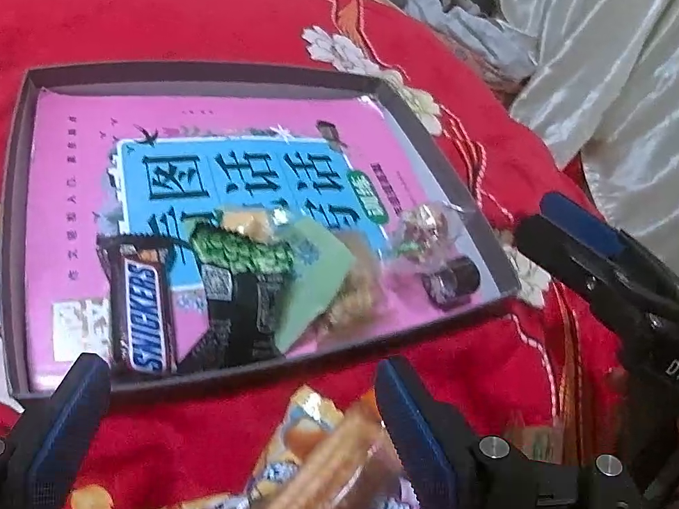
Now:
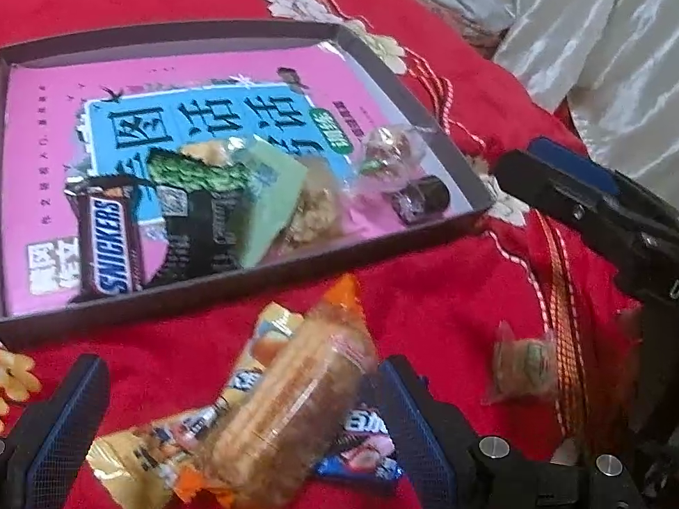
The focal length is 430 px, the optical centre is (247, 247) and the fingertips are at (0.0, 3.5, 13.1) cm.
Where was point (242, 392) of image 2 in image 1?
[275, 484]
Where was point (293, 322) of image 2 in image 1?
[326, 411]
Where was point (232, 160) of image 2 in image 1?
[276, 236]
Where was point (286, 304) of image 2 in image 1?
[318, 389]
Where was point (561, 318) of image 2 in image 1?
[567, 401]
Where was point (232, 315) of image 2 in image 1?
[265, 396]
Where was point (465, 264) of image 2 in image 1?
[488, 348]
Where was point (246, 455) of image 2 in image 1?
out of view
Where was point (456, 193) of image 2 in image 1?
[486, 277]
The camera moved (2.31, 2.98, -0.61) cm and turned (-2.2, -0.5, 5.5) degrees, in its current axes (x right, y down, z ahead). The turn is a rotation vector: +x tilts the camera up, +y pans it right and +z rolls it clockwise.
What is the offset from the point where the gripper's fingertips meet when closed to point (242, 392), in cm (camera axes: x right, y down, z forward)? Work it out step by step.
In image 1: (275, 484)
Lens distortion: too large to triangulate
Depth ≈ 16.2 cm
Right of the camera ≈ -0.2 cm
Down from the camera ≈ 5.7 cm
Offset = (right, down, depth) − fingertips = (-0.2, 5.7, 16.2) − (0.0, 3.5, 13.1) = (-0.2, 2.2, 3.1) cm
Would closing now pinch that exact spot? no
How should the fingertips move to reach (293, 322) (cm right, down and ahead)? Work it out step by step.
In image 1: (326, 411)
Lens distortion: too large to triangulate
Depth ≈ 19.6 cm
Right of the camera = (x − centre x) × depth / focal length = (293 − 247) × 19.6 / 430 = 2.1 cm
Down from the camera = (y − centre y) × depth / focal length = (322 − 247) × 19.6 / 430 = 3.4 cm
Offset = (right, down, depth) − fingertips = (2.1, 3.4, 19.6) − (0.0, 3.5, 13.1) = (2.1, -0.1, 6.5) cm
Would closing now pinch that exact spot? no
